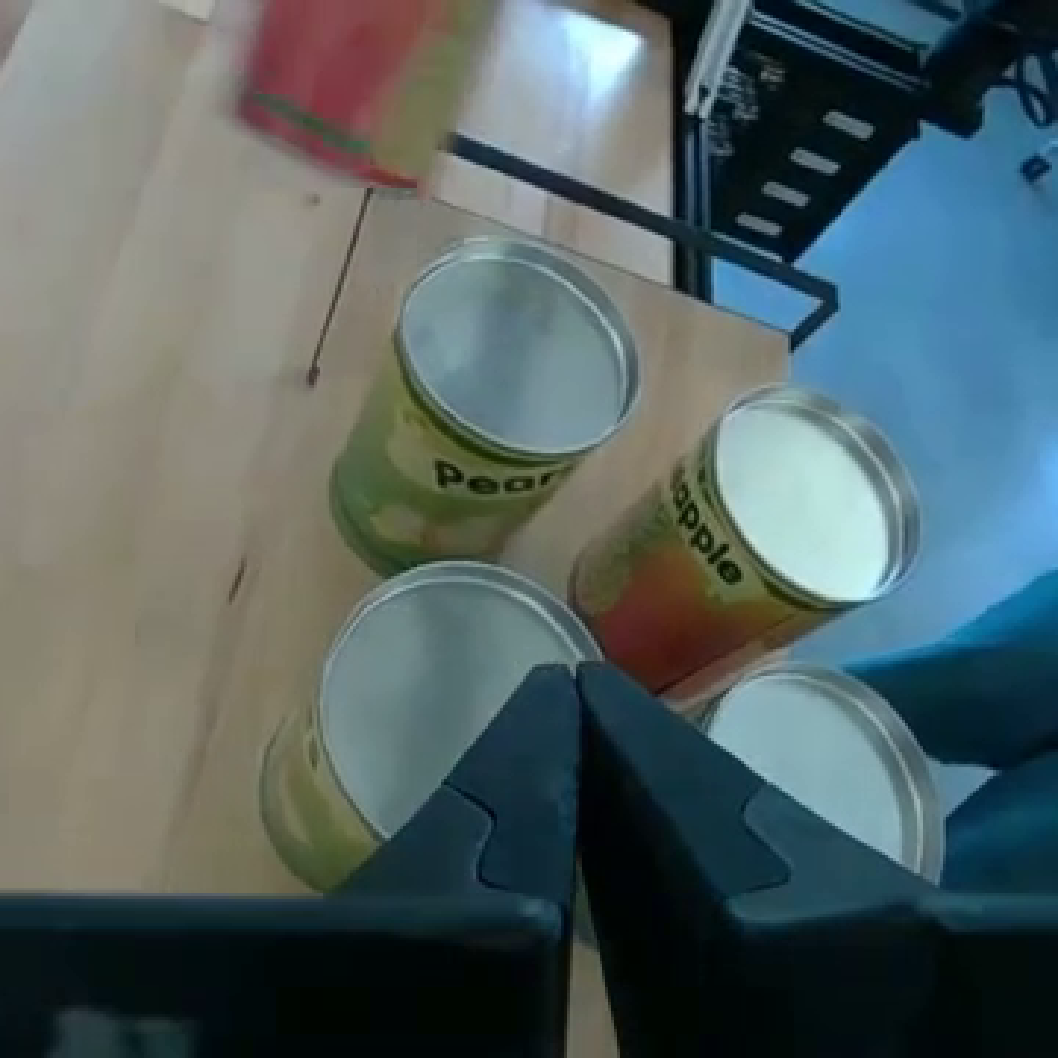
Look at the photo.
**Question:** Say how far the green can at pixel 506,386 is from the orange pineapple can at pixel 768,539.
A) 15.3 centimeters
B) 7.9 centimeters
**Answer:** B

